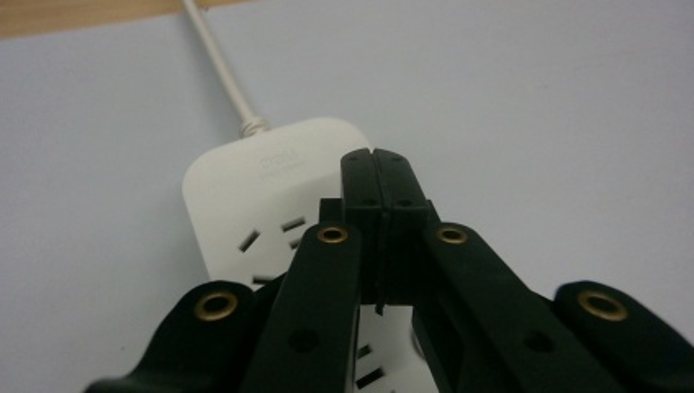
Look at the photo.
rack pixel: rack not found
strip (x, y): (x=262, y=197)
